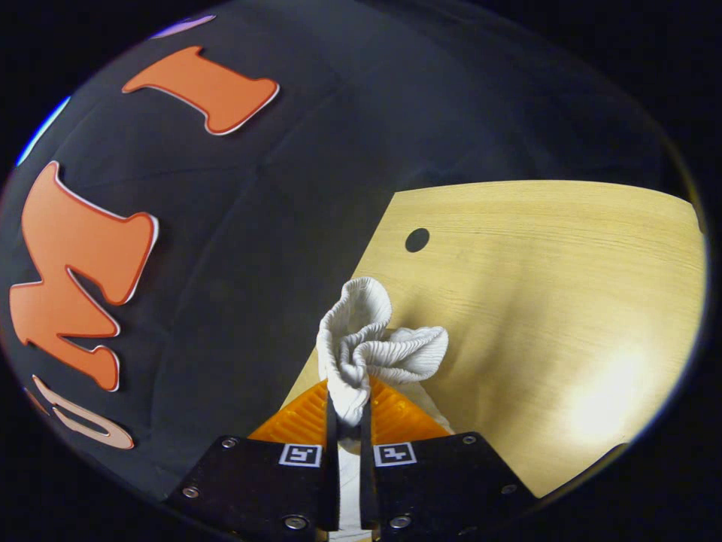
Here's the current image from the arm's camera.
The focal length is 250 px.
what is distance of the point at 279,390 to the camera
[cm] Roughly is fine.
54 centimeters

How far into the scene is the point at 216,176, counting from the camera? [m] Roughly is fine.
0.32 meters

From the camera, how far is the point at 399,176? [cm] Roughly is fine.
55 centimeters

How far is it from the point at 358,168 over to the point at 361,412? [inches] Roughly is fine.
21 inches

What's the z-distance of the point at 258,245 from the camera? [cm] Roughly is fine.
40 centimeters

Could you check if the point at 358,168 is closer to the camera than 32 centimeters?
no

